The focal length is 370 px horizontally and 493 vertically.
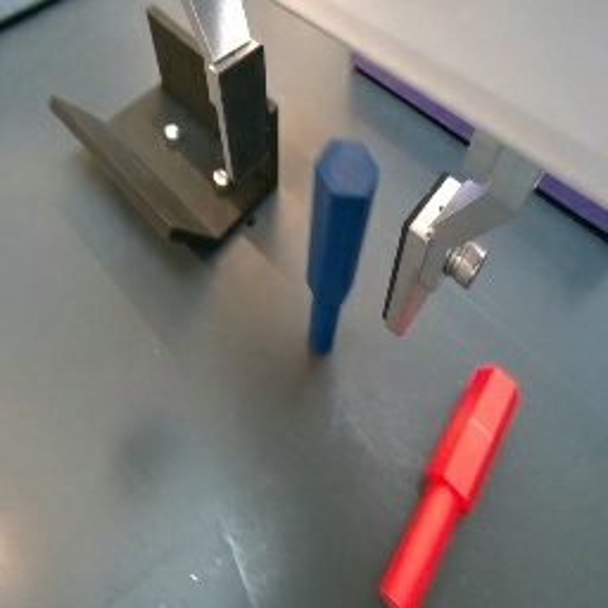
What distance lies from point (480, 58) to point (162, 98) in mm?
269

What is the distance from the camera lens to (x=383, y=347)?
0.212 metres

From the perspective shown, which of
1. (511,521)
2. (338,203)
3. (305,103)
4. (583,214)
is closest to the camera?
(338,203)

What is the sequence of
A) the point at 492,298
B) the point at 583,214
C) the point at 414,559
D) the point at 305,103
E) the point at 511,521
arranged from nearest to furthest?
the point at 414,559, the point at 511,521, the point at 492,298, the point at 583,214, the point at 305,103

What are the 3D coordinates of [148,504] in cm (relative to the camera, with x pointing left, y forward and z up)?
(7.1, 17.5, -7.2)

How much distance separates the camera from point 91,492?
17.6cm

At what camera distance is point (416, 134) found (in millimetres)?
285

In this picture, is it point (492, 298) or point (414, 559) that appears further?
point (492, 298)

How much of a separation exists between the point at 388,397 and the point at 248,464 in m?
0.078

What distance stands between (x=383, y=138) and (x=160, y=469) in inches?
8.96

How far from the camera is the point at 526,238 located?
0.811ft

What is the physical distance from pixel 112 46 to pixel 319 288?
28.0 cm

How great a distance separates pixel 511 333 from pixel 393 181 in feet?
0.356

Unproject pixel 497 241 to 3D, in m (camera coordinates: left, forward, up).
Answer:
(-0.134, 0.246, 0.031)

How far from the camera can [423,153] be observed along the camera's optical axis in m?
0.276

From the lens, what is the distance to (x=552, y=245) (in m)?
0.246

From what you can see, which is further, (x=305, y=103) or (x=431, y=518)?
(x=305, y=103)

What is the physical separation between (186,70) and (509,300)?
24.0 cm

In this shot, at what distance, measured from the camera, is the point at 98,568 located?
0.536 ft

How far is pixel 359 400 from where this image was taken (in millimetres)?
199

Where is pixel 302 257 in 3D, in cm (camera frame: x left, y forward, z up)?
(-0.4, 23.5, 2.2)

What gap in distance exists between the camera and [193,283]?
0.736 feet
